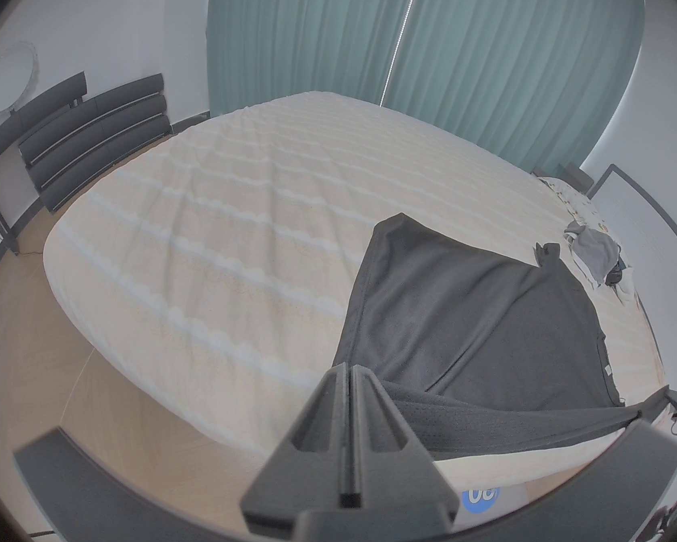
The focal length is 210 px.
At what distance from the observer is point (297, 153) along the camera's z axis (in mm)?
407

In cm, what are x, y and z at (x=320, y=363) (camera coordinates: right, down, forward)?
(-1.7, 8.4, 18.0)

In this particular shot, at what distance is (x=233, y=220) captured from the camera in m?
0.26

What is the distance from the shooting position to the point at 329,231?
27.8cm

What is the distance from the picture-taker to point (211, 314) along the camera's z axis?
0.603 feet

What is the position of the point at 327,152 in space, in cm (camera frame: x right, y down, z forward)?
(-2.6, -26.9, 43.3)

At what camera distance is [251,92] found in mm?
1441

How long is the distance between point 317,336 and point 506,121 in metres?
1.87

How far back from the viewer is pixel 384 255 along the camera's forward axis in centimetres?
25.2

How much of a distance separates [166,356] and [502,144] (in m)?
2.01

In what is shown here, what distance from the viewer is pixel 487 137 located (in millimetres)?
1164

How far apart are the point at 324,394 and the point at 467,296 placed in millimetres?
246

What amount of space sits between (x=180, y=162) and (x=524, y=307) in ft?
2.19

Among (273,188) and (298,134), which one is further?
(298,134)

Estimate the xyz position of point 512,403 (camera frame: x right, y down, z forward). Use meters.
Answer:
(0.187, 0.148, 0.161)

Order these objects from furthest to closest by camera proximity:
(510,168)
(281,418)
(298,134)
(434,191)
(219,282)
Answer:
(510,168) → (298,134) → (434,191) → (219,282) → (281,418)

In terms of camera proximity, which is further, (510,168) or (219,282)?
(510,168)

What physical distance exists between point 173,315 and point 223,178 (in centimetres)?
24.7

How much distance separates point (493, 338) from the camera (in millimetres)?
213

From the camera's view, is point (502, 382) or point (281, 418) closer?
point (281, 418)

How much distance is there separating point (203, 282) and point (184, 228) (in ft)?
0.32

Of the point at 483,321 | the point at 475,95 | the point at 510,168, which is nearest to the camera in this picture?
the point at 483,321

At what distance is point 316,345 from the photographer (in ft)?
0.62
